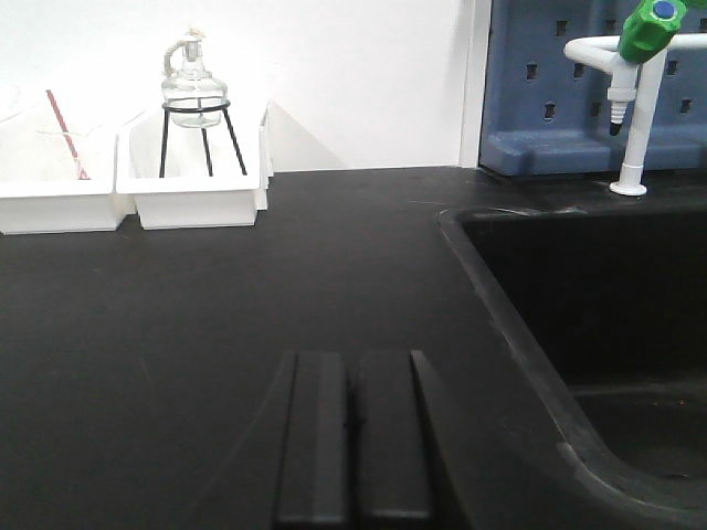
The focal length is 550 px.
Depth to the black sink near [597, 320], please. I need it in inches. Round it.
29 in

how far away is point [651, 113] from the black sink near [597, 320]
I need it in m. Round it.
0.28 m

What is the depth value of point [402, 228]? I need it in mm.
640 mm

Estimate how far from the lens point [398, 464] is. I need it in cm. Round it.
8 cm

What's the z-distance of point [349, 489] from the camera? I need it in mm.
76 mm

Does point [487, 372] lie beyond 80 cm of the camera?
no

